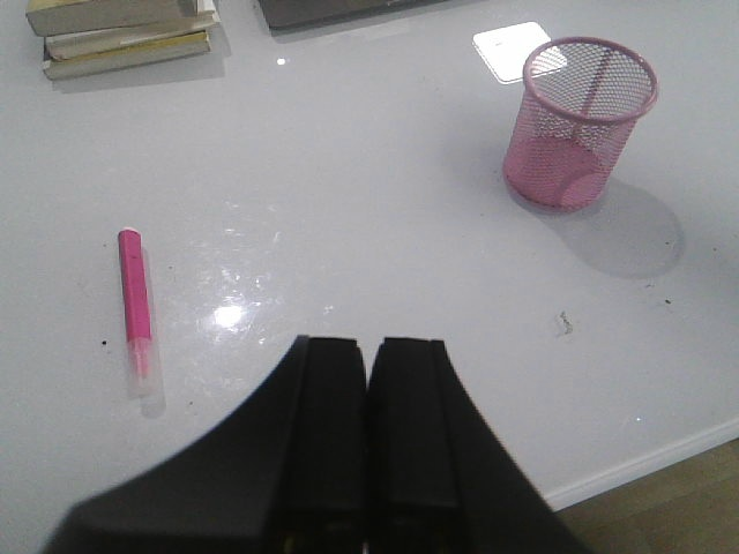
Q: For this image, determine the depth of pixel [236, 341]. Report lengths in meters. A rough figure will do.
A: 0.38 m
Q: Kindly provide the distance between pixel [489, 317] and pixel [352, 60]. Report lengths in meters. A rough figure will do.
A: 0.30 m
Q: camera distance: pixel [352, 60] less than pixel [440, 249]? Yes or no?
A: no
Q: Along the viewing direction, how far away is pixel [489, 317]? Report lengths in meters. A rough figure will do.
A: 0.39 m
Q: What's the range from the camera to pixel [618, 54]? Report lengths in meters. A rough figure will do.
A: 0.41 m
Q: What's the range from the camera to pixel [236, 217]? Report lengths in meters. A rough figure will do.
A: 0.44 m
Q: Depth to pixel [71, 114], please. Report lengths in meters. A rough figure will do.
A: 0.51 m
